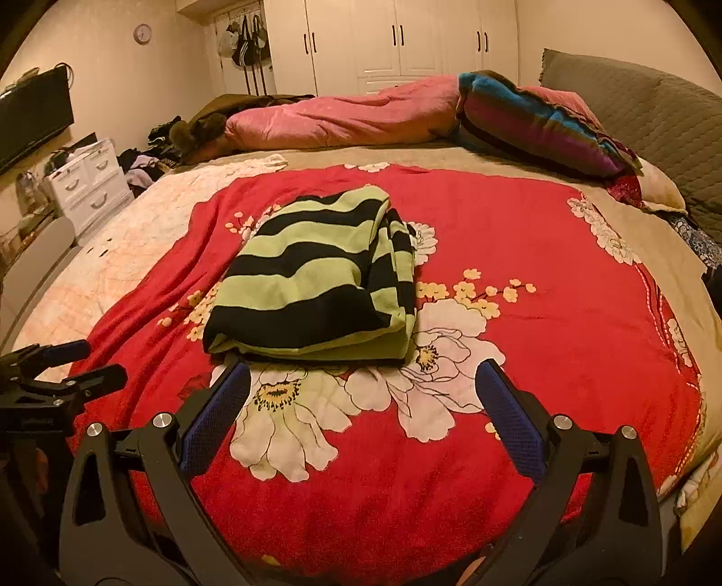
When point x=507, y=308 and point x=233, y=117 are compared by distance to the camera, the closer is point x=507, y=308.
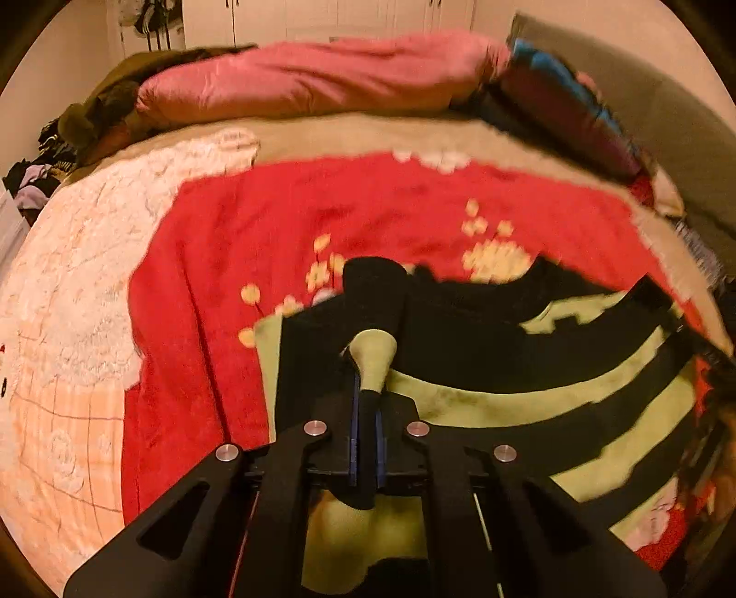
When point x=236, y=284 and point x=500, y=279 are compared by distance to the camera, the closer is point x=236, y=284.
